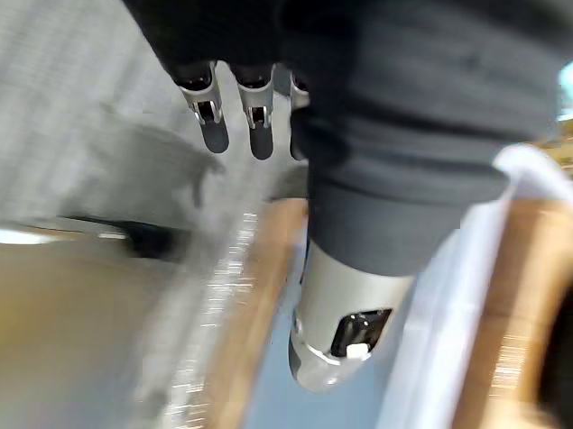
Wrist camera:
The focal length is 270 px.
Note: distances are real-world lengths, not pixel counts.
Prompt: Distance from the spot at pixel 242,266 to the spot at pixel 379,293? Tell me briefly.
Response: Approximately 472mm.

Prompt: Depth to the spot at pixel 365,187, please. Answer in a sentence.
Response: It's 65mm away.

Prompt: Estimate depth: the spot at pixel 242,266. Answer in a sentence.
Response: I'd say 537mm.

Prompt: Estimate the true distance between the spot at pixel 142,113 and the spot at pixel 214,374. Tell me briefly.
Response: Looks like 492mm.

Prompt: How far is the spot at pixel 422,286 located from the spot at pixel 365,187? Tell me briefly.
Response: About 217mm, straight-line.

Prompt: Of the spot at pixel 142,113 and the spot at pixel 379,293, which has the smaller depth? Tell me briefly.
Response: The spot at pixel 379,293, by the look of it.

